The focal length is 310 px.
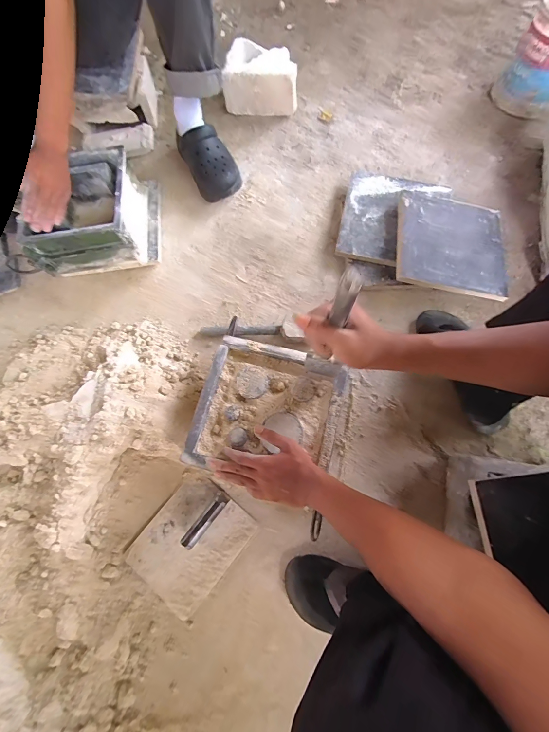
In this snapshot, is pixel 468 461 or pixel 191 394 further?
pixel 191 394

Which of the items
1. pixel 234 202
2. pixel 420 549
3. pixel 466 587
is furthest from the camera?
pixel 234 202

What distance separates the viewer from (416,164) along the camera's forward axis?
0.825 metres

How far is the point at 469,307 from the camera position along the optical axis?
2.316 feet

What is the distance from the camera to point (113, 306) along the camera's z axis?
2.430ft

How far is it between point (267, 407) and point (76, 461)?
1.163 ft

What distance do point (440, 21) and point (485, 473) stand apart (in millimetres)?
1346

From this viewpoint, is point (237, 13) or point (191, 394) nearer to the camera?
point (191, 394)

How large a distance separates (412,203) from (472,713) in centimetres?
81.7

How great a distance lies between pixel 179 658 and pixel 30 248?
84.0 cm

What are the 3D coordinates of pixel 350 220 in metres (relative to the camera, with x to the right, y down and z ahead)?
(0.180, -0.346, 0.743)

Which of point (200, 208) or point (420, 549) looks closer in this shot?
point (420, 549)

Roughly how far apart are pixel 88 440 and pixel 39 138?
1.861 ft

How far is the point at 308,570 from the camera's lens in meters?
0.557

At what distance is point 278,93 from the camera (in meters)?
0.821

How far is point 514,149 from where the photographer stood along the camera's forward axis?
2.670 ft

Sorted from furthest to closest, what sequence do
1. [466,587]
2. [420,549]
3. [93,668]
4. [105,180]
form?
[105,180], [93,668], [420,549], [466,587]

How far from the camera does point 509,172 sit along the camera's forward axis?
797mm

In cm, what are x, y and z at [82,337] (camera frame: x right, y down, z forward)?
(-44.0, -6.6, 71.9)

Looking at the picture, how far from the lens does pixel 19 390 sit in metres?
0.657

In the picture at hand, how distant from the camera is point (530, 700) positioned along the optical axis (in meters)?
0.170

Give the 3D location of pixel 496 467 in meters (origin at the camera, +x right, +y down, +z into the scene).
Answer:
(0.359, 0.165, 0.506)

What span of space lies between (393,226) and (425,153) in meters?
0.296
